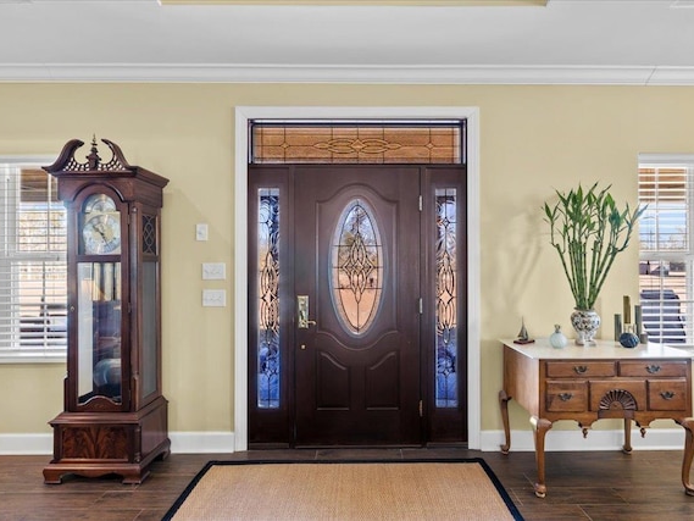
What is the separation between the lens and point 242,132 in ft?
12.8

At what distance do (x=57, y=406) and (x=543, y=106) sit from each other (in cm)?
410

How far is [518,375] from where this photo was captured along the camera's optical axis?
351cm

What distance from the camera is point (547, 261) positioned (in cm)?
389

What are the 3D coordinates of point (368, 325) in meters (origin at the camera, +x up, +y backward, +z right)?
(-0.47, -3.95, 0.16)

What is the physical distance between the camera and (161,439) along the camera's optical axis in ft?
12.3

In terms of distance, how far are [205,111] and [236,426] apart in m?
2.27

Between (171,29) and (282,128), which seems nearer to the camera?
(171,29)

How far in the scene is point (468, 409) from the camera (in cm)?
390

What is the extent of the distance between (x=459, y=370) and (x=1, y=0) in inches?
141

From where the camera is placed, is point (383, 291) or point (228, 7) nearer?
point (228, 7)

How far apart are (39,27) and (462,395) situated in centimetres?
364

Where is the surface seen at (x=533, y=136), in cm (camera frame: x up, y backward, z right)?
(90, -392, 136)

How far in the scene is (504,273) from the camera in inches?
153

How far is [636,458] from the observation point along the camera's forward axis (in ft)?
12.1

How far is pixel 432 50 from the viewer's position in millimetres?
3574

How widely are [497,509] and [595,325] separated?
1346mm

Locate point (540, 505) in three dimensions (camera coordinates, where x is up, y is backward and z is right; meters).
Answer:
(-1.36, -2.99, 1.07)

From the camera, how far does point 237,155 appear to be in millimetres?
3899

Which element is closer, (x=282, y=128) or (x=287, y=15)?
(x=287, y=15)

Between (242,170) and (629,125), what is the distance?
2829mm
